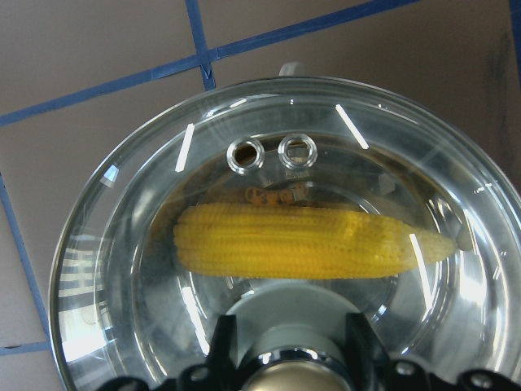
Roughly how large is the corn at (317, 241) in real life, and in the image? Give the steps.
Real size ≈ 17.3 cm
Endpoints: (174, 238), (454, 245)
Size in pixels = √((454 - 174)² + (245 - 238)²) = 280 px
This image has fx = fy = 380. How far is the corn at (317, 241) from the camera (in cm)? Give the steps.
Depth = focal length · real size / size in pixels = 380 · 17.3 / 280 = 23.5 cm
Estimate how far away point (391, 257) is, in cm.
22.8
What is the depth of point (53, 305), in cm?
20.1
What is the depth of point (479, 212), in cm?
18.5
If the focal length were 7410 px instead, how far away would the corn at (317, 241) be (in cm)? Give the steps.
Depth = focal length · real size / size in pixels = 7410 · 17.3 / 280 = 457.8 cm
